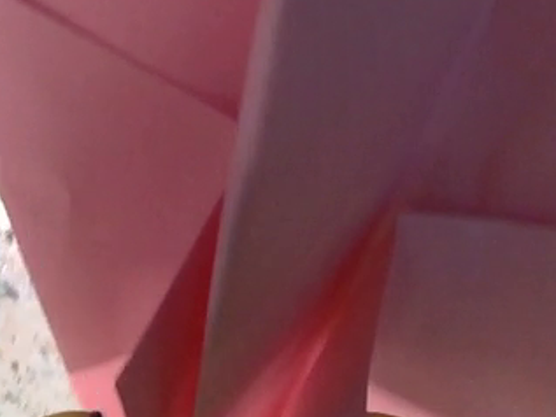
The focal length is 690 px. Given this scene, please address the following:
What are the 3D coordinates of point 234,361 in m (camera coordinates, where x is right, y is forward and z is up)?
(-0.006, 0.087, -0.019)

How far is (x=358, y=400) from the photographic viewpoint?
80 mm

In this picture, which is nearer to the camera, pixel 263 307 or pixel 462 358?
pixel 263 307

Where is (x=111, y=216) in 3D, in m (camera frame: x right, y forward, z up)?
(-0.026, 0.104, -0.001)

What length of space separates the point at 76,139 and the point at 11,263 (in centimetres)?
3.0

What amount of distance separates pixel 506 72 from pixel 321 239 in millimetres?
33

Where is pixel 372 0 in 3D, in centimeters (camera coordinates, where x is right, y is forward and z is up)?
(1.1, 7.9, 2.4)

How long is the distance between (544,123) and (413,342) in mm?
37

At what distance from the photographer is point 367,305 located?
92 millimetres

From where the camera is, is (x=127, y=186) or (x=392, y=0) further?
(x=127, y=186)

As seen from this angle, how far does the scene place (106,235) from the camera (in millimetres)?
105

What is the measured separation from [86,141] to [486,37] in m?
0.06

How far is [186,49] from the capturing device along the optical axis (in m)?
0.10

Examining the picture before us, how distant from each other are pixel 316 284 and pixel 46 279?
50mm

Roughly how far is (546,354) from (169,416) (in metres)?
0.06

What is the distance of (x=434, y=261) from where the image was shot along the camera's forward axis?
0.335 ft

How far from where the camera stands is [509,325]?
0.10m

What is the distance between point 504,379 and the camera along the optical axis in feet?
0.35

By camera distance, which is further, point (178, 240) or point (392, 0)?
point (178, 240)

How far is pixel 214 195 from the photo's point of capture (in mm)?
99

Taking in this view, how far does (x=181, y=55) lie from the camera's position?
95 millimetres
